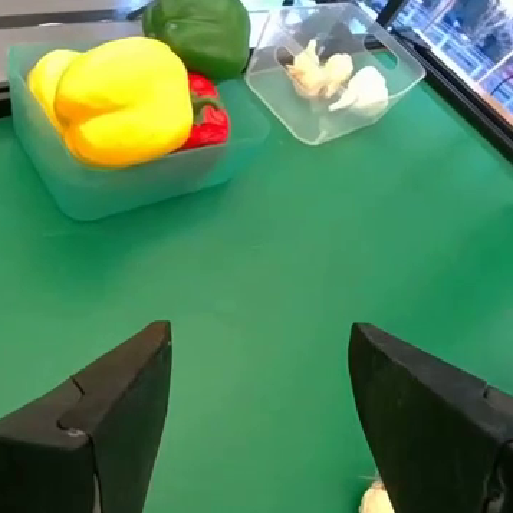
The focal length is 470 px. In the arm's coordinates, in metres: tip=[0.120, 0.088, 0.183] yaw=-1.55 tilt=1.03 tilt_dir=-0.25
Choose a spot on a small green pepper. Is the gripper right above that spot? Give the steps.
Small green pepper: at (201, 26)
Going straight down, the gripper lands at: (79, 490)
Offset right in the picture ~ 0.021 m
Offset up in the picture ~ 0.306 m
Picture right, in the arm's axes = (cos(yaw), sin(yaw)) = (cos(-1.55), sin(-1.55)) = (0.021, -1.000)
Picture up, in the arm's axes = (-sin(yaw), cos(yaw)) = (1.000, 0.021)
Move = offset right * picture right + offset up * picture up = 0.021 * (0.021, -1.000) + 0.306 * (1.000, 0.021) = (0.306, -0.015) m
Target = tip + move = (0.120, 0.088) + (0.306, -0.015) = (0.426, 0.073) m
Distance to move = sqrt(0.306**2 + (-0.015)**2) = 0.306 m
Lined up (within 0.02 m)? 0.306 >= 0.02, so no
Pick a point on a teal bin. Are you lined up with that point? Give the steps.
Teal bin: at (95, 193)
Going straight down, the gripper lands at: (79, 490)
Offset right in the picture ~ -0.025 m, after correcting for the viewing angle (in raw pixels, the point is right of the landing spot)
Offset up in the picture ~ 0.180 m
Picture right, in the arm's axes = (cos(yaw), sin(yaw)) = (cos(-1.55), sin(-1.55)) = (0.021, -1.000)
Picture up, in the arm's axes = (-sin(yaw), cos(yaw)) = (1.000, 0.021)
Move = offset right * picture right + offset up * picture up = -0.025 * (0.021, -1.000) + 0.180 * (1.000, 0.021) = (0.179, 0.029) m
Target = tip + move = (0.120, 0.088) + (0.179, 0.029) = (0.299, 0.117) m
Distance to move = sqrt(0.179**2 + 0.029**2) = 0.181 m
Lined up (within 0.02 m)? 0.181 >= 0.02, so no
